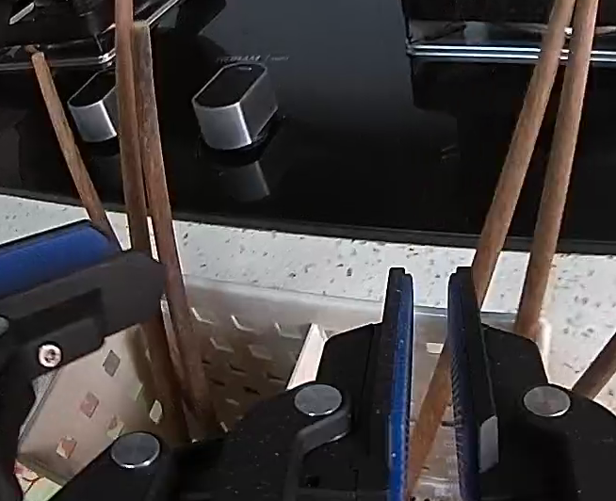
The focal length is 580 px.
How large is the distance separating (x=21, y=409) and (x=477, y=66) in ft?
1.031

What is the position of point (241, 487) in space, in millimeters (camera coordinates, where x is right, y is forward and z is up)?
(-9, 70, -30)

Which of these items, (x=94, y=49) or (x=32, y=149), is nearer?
(x=32, y=149)

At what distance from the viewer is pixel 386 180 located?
28.0 centimetres

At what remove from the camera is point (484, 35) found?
0.323 meters

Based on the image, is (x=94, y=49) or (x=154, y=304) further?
(x=94, y=49)

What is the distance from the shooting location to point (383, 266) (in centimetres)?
24.6

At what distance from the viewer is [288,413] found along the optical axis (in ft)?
0.270

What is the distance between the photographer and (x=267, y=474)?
0.235ft

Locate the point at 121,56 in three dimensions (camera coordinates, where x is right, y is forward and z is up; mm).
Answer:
(-53, 150, 51)

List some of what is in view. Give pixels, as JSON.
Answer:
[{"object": "chopstick", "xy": [516, 164]}]

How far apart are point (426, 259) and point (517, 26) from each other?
0.166 metres

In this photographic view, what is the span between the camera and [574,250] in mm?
226

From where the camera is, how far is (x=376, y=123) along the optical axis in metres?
0.313

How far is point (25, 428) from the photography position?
16.5 centimetres

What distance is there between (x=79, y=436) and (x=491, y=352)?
0.150 m

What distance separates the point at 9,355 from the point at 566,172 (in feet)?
0.419

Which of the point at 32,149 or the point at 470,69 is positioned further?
the point at 32,149
